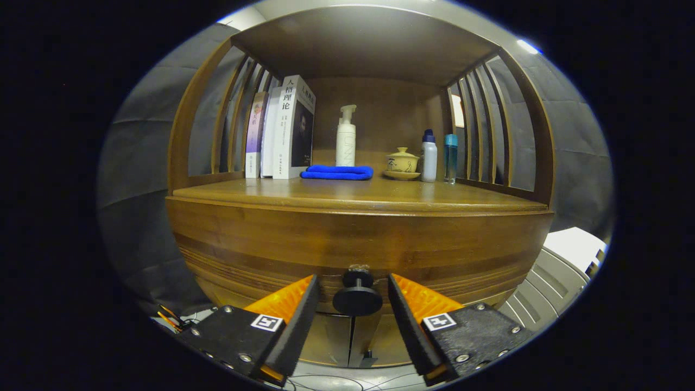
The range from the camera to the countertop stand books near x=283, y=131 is 30.2 cm.
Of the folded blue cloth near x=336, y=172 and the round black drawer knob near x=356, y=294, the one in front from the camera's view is the round black drawer knob.
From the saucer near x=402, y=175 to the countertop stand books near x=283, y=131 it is 26.8 cm.
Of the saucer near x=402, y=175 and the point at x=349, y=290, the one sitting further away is the saucer near x=402, y=175.
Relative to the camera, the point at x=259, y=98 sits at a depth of 29.5 cm.
